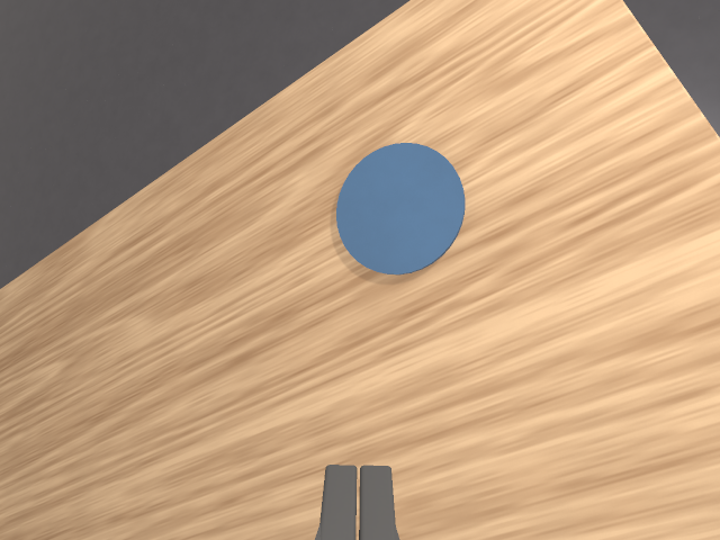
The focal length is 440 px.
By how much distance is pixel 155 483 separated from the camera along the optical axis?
0.396m

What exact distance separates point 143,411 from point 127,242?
0.166m

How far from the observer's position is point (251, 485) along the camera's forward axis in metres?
0.357

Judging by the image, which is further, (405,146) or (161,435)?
(161,435)

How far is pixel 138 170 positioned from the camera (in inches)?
62.68

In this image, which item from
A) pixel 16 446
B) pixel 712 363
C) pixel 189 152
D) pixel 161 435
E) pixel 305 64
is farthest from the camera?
pixel 189 152

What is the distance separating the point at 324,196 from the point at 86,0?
2.123 metres

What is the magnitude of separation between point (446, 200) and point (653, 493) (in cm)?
21.6

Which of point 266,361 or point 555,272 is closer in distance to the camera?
point 555,272

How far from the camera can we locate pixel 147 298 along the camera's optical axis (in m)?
0.426

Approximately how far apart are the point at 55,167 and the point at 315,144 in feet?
6.157

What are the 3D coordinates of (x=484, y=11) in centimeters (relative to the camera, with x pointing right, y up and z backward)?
(9.2, 19.0, -32.5)

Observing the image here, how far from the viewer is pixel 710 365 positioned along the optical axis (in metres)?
0.249

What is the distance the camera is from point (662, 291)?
0.861ft

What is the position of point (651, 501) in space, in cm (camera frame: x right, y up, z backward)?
(16.7, -13.2, -25.3)

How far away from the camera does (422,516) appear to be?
0.991ft

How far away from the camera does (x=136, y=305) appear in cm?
43.0
